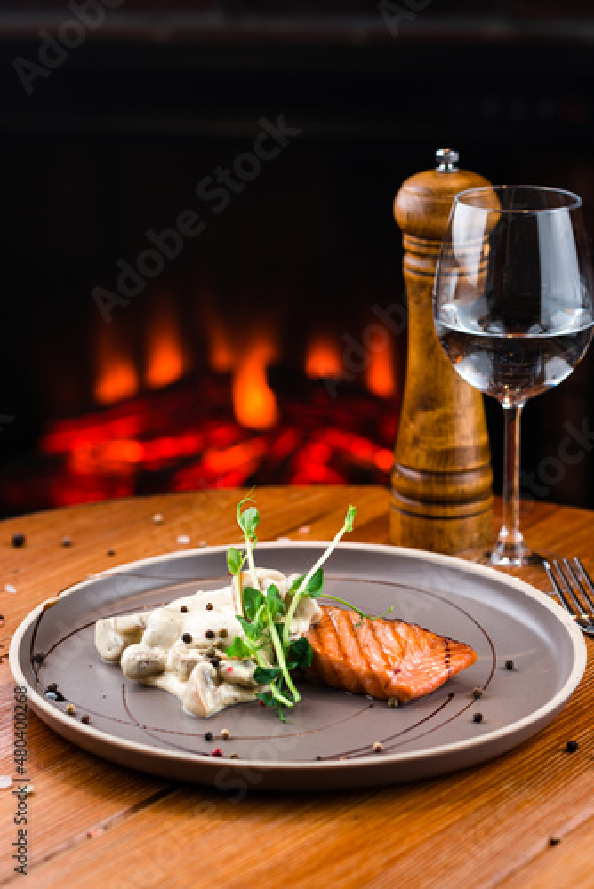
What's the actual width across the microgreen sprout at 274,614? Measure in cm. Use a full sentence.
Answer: A grasp on the microgreen sprout at 274,614 requires a jaw opening of about 6.1 cm.
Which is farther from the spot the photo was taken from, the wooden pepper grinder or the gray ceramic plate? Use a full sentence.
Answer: As for the wooden pepper grinder and the gray ceramic plate, the farther away is the wooden pepper grinder.
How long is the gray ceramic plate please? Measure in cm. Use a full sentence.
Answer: The span of the gray ceramic plate along its longest direction is 26.7 cm.
